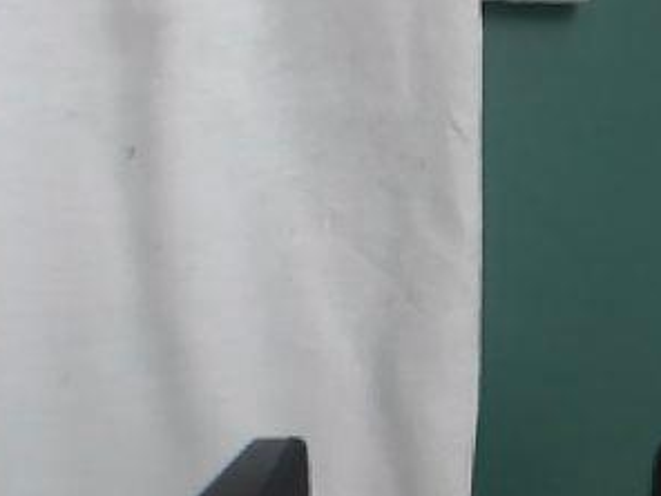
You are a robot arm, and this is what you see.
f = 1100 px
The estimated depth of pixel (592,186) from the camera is 25 cm.
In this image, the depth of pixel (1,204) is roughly 25 cm.
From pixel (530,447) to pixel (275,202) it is 8 cm.
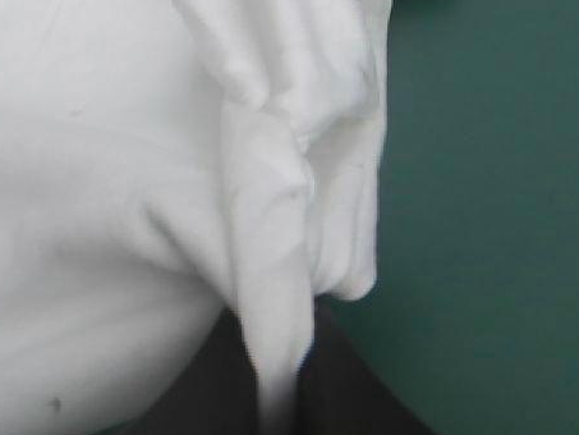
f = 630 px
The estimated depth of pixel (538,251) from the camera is 25 cm.
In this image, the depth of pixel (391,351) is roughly 26 cm.
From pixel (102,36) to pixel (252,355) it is 18 cm.
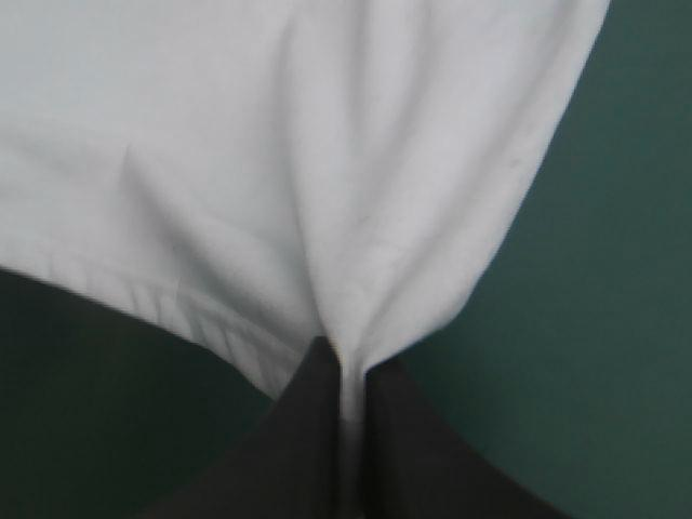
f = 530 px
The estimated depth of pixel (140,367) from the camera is 29 cm.
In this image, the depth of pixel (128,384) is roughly 29 cm.
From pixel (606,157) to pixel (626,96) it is 4 cm.
